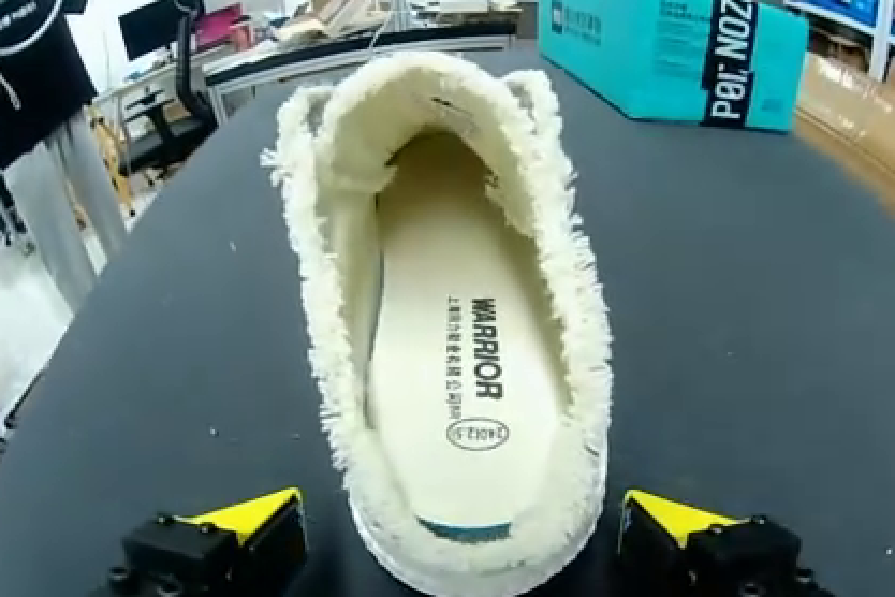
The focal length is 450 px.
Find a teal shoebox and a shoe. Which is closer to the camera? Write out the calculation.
Teal shoebox: at (672, 50), depth ≈ 32.4 cm
Shoe: at (505, 398), depth ≈ 13.8 cm
Compare the depths: 13.8 < 32.4
Closer: shoe
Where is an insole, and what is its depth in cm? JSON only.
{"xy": [462, 404], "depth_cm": 13.7}
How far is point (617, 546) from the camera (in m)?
0.123
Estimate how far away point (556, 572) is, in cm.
11.6
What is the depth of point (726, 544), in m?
0.062
